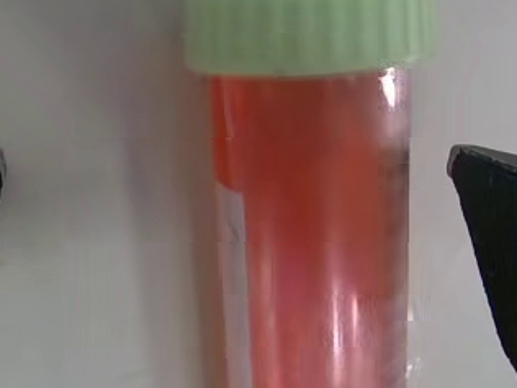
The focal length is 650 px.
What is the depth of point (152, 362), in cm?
11.6
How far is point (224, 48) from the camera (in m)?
0.088
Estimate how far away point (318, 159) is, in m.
0.091
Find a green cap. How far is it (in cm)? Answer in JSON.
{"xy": [352, 20], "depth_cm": 8.5}
